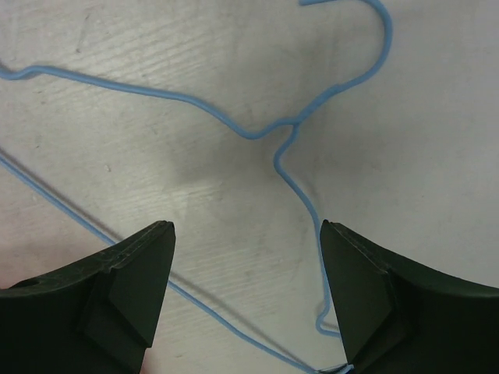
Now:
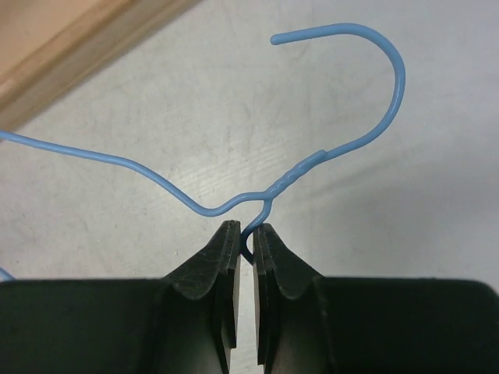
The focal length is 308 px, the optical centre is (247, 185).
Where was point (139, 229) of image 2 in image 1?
[36, 127]
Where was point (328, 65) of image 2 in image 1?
out of view
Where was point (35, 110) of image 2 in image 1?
out of view
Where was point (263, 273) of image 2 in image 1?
on the gripper
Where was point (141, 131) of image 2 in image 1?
out of view
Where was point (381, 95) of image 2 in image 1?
out of view
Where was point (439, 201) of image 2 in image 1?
[494, 105]
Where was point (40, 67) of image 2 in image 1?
out of view
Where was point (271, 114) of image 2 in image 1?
out of view
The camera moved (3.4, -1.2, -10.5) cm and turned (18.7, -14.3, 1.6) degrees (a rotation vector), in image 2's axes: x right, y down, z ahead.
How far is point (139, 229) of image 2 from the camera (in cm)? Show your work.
In image 1: (36, 127)
Lens distortion: small
Without the rotation = (36, 127) rotated by (-18.7, 14.3, -1.6) degrees = (135, 234)
Parallax in y = 234 − 229 = 5 px, too small to triangulate
Depth by eye ≈ 31.2 cm
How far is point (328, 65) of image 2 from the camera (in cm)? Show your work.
In image 1: out of view, so can't triangulate
Depth by eye ≈ 27.2 cm
